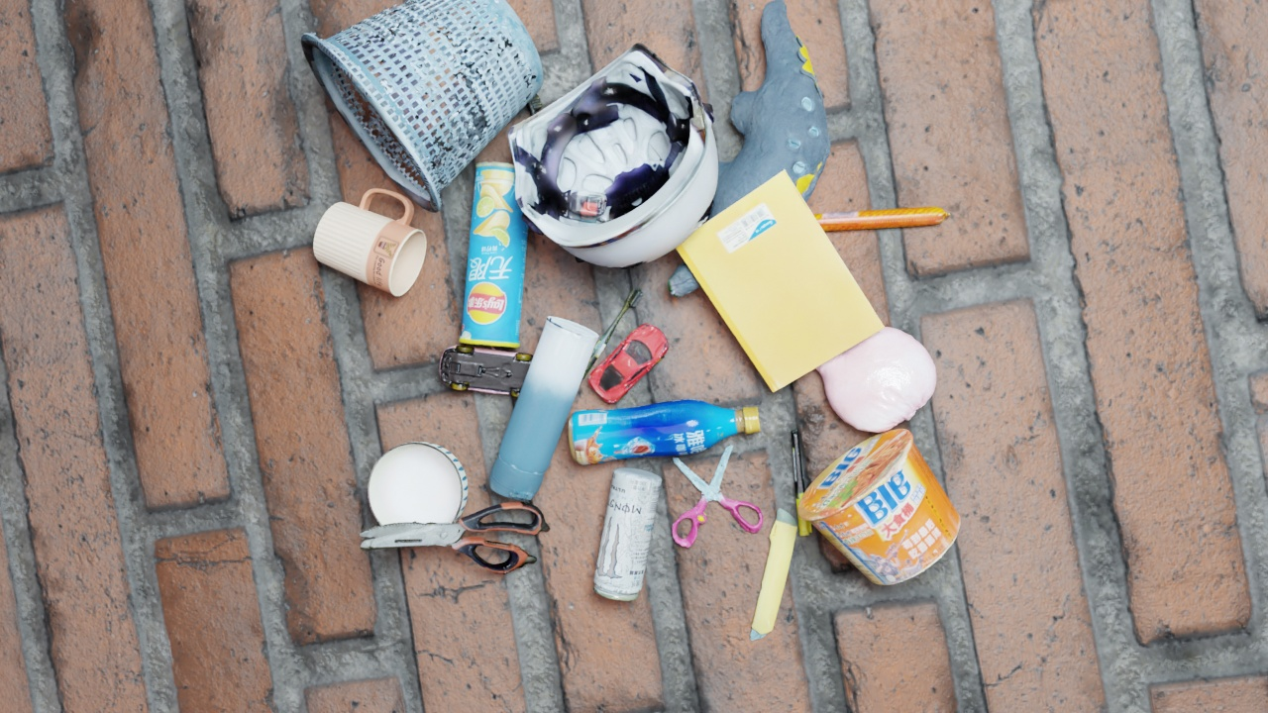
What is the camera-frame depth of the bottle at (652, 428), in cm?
105.4
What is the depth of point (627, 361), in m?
1.059
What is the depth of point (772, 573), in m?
1.055
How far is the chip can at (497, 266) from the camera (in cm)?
107.1
